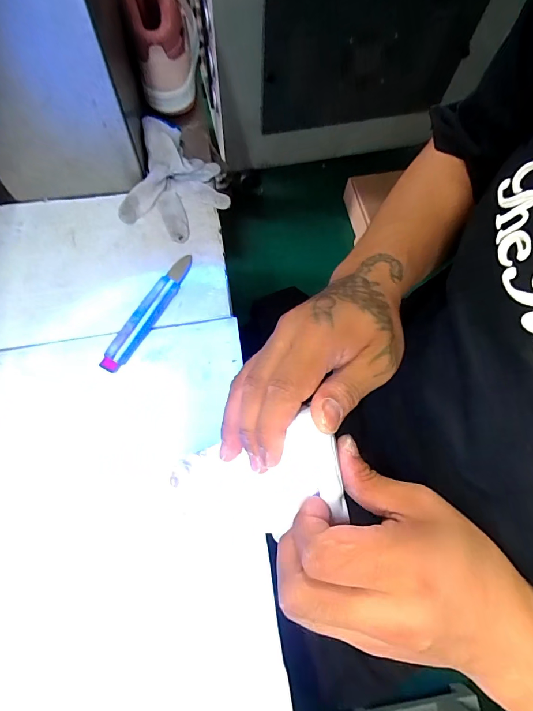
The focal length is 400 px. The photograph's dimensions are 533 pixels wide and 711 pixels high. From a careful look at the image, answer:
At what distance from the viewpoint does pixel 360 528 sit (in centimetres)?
20.5

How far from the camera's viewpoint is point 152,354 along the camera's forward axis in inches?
17.85

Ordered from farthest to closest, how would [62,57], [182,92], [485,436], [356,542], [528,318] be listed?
[182,92] > [62,57] > [485,436] > [528,318] > [356,542]

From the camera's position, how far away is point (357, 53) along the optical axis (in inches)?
42.69

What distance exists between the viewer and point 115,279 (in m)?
0.487

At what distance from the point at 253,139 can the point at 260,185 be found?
17.4cm

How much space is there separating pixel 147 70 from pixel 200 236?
0.229 metres

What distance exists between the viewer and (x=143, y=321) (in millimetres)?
454

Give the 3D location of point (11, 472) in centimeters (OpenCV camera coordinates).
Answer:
(-26.8, 12.3, 42.2)

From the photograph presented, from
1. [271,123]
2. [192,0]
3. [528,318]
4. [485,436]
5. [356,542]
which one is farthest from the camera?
[271,123]

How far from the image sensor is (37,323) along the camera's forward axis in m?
0.464

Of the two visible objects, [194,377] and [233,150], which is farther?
[233,150]

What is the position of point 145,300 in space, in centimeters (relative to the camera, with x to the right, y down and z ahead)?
(-14.1, -6.4, 46.5)

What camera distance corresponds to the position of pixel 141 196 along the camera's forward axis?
1.669 ft

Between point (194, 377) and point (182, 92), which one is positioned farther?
point (182, 92)

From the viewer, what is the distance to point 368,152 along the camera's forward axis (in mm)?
1397

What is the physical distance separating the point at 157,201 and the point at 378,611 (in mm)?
495

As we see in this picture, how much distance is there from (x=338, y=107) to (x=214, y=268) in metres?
1.066

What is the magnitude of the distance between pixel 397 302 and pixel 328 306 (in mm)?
64

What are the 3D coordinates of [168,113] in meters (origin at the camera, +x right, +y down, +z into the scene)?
(-0.138, -0.341, 0.567)

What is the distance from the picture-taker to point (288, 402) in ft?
0.759

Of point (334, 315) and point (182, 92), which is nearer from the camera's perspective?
point (334, 315)

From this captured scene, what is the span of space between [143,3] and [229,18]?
64.2 cm
